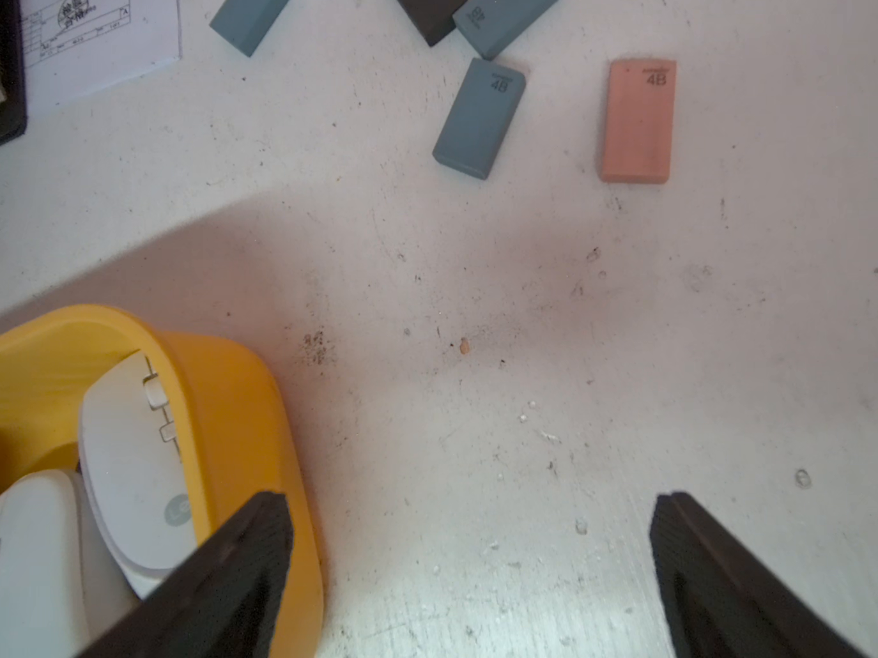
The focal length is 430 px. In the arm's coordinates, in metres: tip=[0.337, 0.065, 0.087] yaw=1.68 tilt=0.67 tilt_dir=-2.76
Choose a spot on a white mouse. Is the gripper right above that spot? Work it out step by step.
White mouse: at (126, 430)
Going straight down, the gripper lands at: (527, 448)
Error right in the image ≈ -0.144 m
Error up in the image ≈ 0.008 m
Image right, in the arm's axes = (cos(yaw), sin(yaw)) = (cos(1.68), sin(1.68)) = (-0.109, 0.994)
Image up, in the arm's axes = (-sin(yaw), cos(yaw)) = (-0.994, -0.109)
Move = error right × image right + error up × image up = -0.144 × (-0.109, 0.994) + 0.008 × (-0.994, -0.109) = (0.008, -0.144) m
New position = tip + move = (0.337, 0.065) + (0.008, -0.144) = (0.345, -0.079) m
Length of the move = √(0.008² + (-0.144)²) = 0.144 m
Lined up (within 0.02 m)? 0.144 ≥ 0.02, so no
